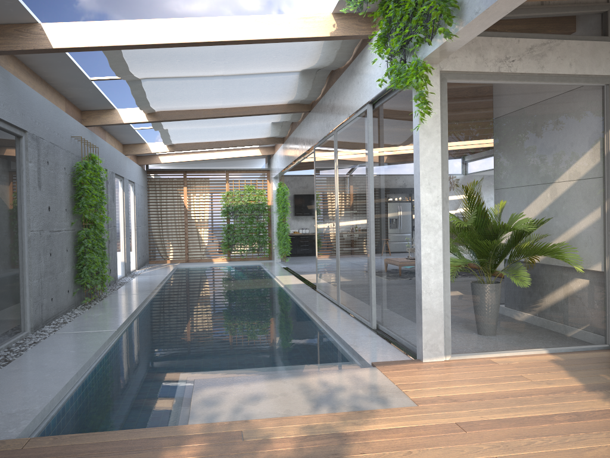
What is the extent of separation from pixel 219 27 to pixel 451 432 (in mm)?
4634

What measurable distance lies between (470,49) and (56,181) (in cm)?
587

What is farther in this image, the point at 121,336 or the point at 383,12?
the point at 121,336

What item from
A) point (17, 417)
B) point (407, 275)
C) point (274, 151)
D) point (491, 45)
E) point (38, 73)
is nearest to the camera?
point (17, 417)

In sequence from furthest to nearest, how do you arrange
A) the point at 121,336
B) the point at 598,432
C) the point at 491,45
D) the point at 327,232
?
1. the point at 327,232
2. the point at 121,336
3. the point at 491,45
4. the point at 598,432

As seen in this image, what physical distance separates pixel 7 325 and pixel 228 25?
413cm

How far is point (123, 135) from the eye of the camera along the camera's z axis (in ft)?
40.4

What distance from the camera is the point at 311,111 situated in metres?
10.1

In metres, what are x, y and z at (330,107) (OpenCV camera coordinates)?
(0.41, -1.92, 8.37)

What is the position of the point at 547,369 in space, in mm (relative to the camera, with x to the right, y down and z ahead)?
(2068, 1198, 4511)

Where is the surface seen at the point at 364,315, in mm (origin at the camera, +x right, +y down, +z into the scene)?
(765, 1107, 6750)

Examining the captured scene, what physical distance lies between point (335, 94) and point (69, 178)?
434 centimetres

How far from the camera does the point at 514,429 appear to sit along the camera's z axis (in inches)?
128

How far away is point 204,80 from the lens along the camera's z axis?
320 inches

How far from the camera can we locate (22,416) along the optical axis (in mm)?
3687

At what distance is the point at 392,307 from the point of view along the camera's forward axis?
19.4 ft

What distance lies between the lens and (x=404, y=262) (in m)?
5.52

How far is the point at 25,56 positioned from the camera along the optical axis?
21.0 feet

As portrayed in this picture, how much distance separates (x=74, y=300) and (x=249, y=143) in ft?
23.3

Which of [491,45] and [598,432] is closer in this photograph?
[598,432]

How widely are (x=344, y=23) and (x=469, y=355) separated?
3816 millimetres

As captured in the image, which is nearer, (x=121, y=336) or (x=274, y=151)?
(x=121, y=336)

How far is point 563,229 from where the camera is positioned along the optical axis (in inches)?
201
